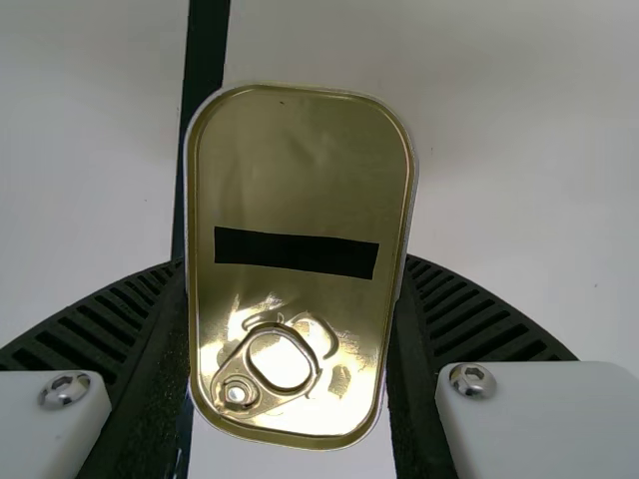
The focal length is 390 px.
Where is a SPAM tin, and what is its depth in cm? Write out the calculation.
Pixel: (300, 185)
Edges: (300, 88), (300, 448)
Size in the image = 448 − 88 = 360 px
Actual size ≈ 9.3 cm
Distance = focal length × actual size ÷ size in the image = 390 × 9.3 ÷ 360 = 10.1 cm
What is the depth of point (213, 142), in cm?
9.3
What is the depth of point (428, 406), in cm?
6.7
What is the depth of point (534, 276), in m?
0.19
